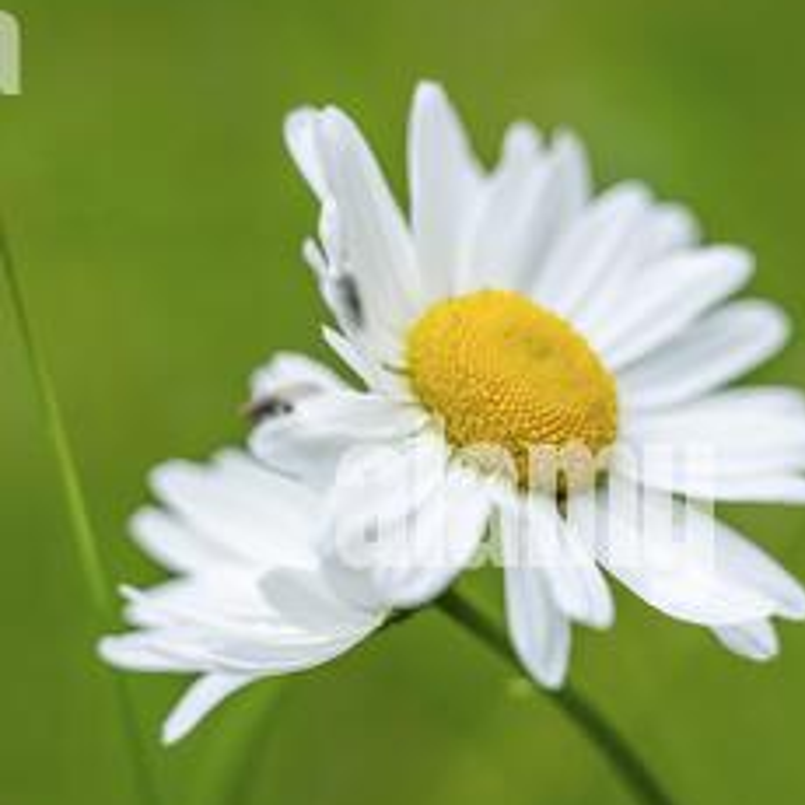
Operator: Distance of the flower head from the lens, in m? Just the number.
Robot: 0.186
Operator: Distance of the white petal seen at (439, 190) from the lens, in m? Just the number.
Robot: 0.199
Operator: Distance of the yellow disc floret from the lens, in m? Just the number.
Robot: 0.187
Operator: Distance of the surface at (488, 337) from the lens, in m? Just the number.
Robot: 0.189
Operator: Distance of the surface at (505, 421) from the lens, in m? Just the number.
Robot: 0.186
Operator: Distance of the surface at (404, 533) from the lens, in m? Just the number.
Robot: 0.174
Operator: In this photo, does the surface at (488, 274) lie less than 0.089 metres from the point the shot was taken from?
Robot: nope
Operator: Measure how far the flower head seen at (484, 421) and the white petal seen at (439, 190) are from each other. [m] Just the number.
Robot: 0.021
